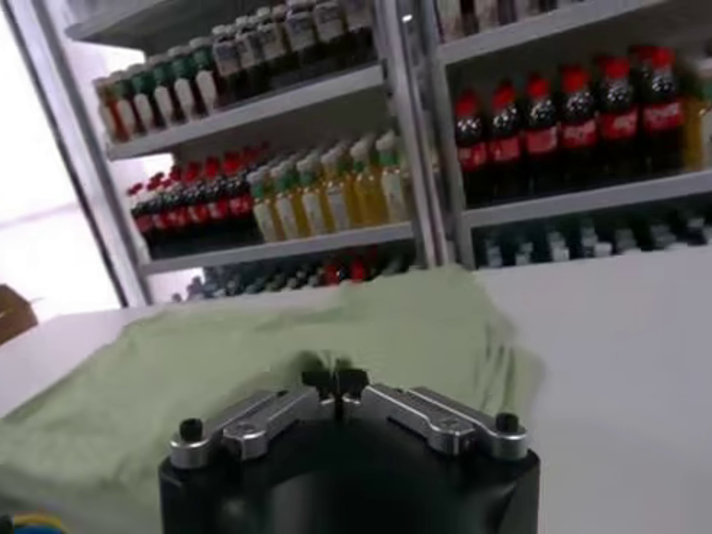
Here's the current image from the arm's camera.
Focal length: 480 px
Is the spot at pixel (531, 340) or the spot at pixel (532, 64) the nearer one? Answer: the spot at pixel (531, 340)
Quick one: the spot at pixel (292, 158) or the spot at pixel (358, 47), which is farther out from the camera? Answer: the spot at pixel (292, 158)
From the camera, how far is the spot at pixel (706, 473)? A rough figure will do. Write numbers in words. Answer: two hundred eighty-one millimetres
